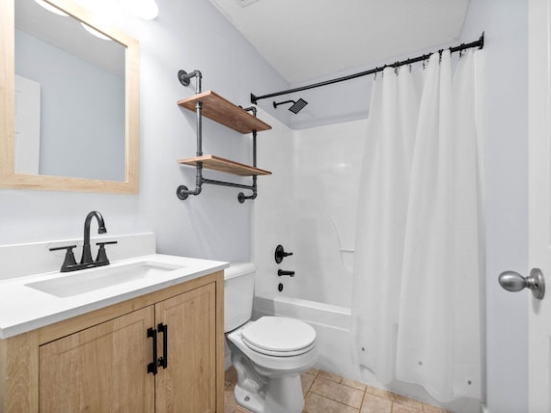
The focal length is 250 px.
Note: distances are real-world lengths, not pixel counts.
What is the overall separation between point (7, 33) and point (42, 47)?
10cm

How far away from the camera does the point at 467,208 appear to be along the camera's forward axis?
1.35 m

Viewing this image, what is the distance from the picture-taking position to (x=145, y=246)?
1.24m

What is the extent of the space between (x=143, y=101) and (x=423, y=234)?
1.67m

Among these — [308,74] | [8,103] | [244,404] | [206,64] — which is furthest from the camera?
[308,74]

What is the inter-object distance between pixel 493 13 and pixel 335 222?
5.65 ft

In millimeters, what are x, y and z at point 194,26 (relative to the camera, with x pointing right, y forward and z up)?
(-488, 1557, 1094)

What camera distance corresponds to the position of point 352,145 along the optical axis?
2.35 meters

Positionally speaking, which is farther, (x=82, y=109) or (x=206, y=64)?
(x=206, y=64)

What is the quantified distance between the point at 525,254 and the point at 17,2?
1911mm

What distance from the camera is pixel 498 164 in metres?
1.09

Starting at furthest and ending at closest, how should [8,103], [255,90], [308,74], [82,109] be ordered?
[308,74]
[255,90]
[82,109]
[8,103]

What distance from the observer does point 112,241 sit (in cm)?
111

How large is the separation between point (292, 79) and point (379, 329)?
2.37m

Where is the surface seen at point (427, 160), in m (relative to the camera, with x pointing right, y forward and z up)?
(0.89, 1.44, 0.27)

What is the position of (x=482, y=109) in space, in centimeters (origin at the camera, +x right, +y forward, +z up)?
(113, 134, 53)

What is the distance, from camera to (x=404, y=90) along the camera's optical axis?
1.56 meters

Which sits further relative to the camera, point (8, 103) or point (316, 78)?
point (316, 78)

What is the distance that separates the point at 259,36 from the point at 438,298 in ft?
7.16

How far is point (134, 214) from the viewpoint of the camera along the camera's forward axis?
123 cm

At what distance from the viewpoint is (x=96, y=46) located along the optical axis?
3.63 feet

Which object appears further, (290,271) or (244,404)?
(290,271)

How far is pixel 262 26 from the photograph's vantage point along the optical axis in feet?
6.12
